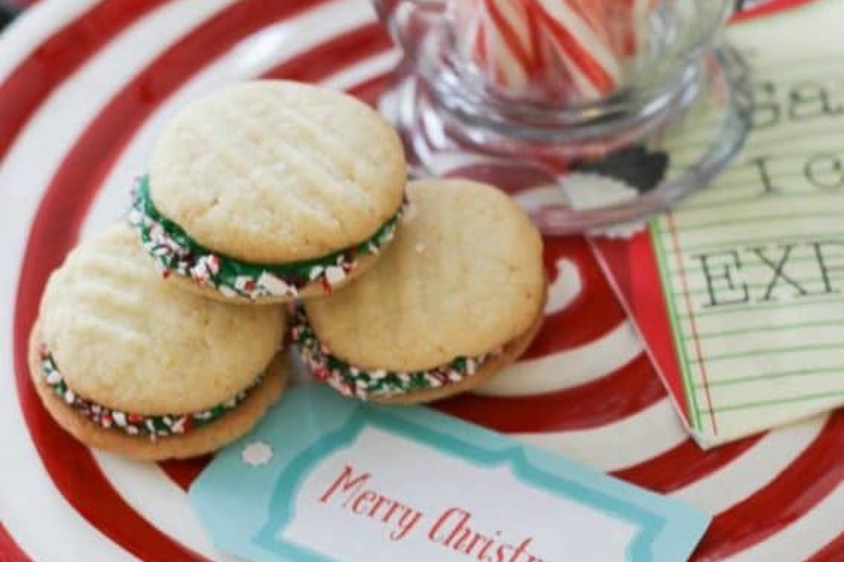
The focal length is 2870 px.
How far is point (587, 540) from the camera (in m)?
0.455
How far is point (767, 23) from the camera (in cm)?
55.0
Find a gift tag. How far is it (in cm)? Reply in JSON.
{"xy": [449, 531], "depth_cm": 45.8}
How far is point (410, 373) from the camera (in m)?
0.467
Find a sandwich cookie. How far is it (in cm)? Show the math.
Pixel: (271, 194)
Edges: (130, 217), (404, 165)
Size in the image = √((404 − 130)² + (217 − 165)²) = 279 px
True size ≈ 4.5 cm
Distance from the camera = focal length × true size ÷ size in the image = 2870 × 4.5 ÷ 279 = 46.3 cm
